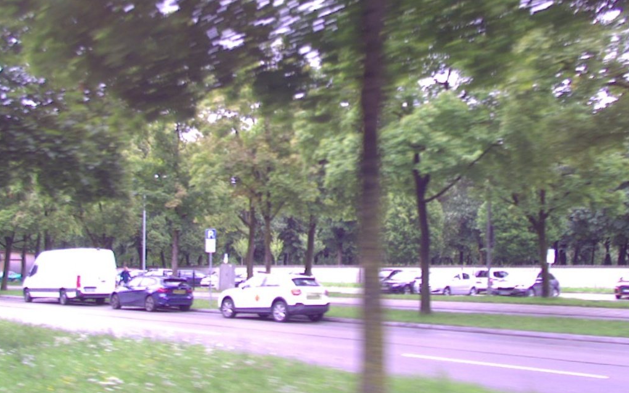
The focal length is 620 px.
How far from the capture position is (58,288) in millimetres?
29774

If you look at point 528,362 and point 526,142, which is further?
point 526,142

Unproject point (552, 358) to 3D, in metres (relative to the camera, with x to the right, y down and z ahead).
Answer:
(4.18, 2.75, 10.42)

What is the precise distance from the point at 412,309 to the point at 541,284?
5644 millimetres

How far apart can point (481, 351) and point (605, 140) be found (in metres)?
7.06

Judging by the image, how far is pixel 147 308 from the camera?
24.6 metres

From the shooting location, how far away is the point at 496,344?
514 inches

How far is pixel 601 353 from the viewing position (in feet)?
36.8

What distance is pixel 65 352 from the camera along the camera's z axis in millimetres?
8985

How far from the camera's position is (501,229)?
156ft

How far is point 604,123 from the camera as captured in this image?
15.3m

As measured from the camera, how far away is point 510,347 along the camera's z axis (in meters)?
12.7

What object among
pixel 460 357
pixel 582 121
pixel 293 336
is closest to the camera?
pixel 460 357

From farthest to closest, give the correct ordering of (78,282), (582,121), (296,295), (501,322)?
1. (78,282)
2. (296,295)
3. (501,322)
4. (582,121)

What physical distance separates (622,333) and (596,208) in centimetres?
1264

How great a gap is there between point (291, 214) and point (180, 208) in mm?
5307

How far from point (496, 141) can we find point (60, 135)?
10956 millimetres

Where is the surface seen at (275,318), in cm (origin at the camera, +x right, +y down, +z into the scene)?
(-120, 371, 1915)

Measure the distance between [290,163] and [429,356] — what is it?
14135 mm

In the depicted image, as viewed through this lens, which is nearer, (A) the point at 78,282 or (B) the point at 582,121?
(B) the point at 582,121

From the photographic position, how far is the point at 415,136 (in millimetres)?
15858

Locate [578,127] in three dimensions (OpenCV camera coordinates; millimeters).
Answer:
(6719, -1702, 15561)

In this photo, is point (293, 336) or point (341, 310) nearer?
point (293, 336)
